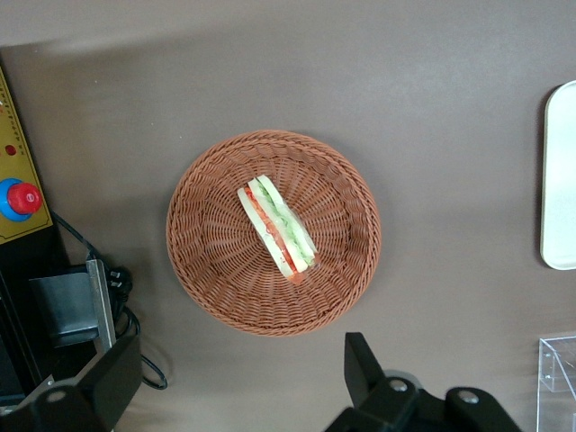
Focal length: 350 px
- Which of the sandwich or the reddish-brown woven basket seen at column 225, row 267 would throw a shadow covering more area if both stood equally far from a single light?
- the reddish-brown woven basket
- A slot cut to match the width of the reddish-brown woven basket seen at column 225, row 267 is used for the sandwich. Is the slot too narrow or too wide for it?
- too wide
